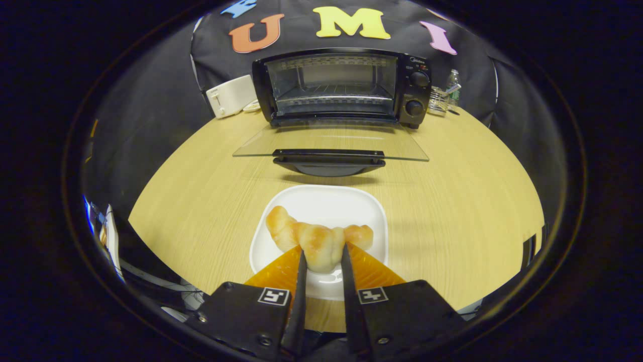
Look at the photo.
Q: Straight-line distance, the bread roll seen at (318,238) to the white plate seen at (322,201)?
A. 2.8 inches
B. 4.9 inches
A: A
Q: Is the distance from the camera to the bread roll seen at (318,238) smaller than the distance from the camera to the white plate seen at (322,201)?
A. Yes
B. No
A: A
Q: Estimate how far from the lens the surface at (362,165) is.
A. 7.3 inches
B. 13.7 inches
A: A
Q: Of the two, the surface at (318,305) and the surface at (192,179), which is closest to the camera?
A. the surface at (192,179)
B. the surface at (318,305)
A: B
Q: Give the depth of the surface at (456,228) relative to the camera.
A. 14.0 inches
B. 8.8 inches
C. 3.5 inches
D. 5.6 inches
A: D
